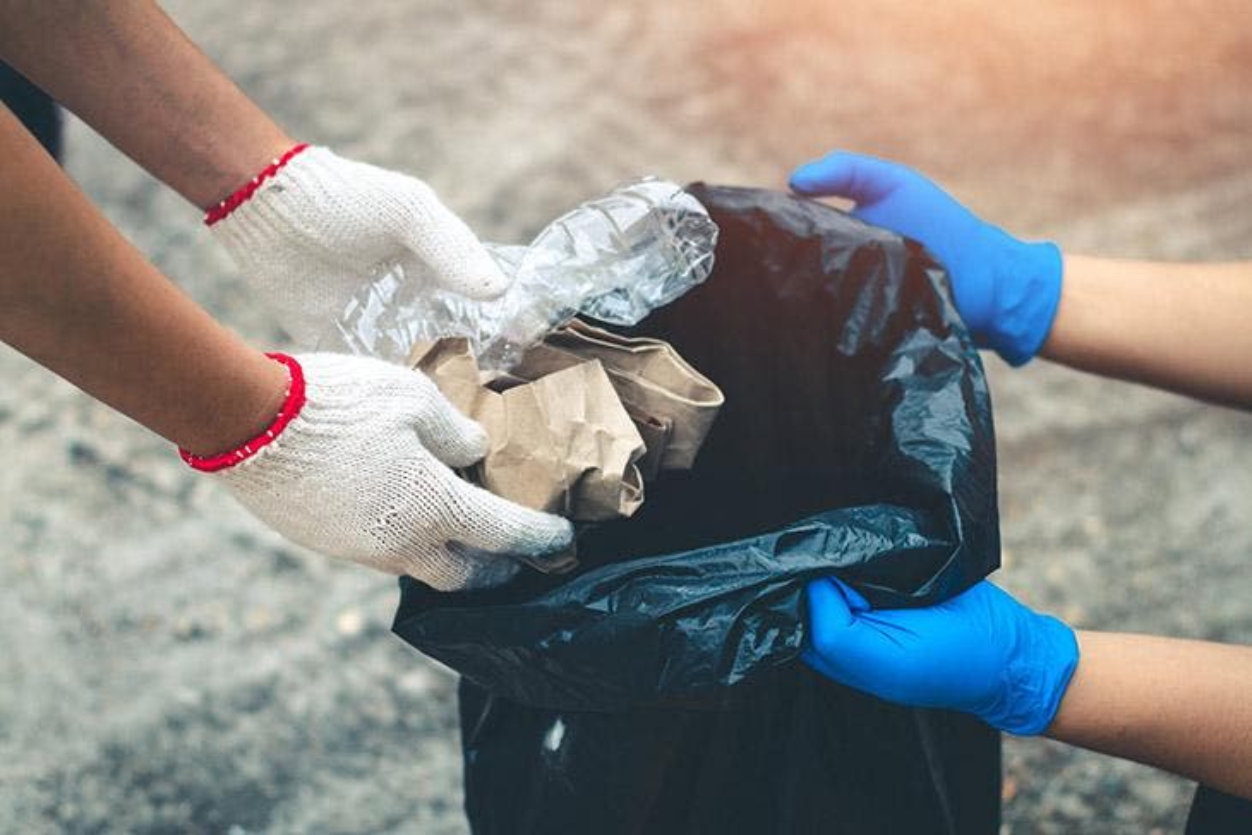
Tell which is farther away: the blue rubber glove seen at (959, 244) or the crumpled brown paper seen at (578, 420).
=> The blue rubber glove.
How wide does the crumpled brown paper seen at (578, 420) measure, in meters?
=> 0.121 m.
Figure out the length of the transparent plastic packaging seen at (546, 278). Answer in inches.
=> 8.5 in.
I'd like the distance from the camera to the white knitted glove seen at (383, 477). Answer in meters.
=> 0.848 m.
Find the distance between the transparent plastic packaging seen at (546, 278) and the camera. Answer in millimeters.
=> 964 mm.
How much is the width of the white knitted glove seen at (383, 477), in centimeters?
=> 8.9 cm.
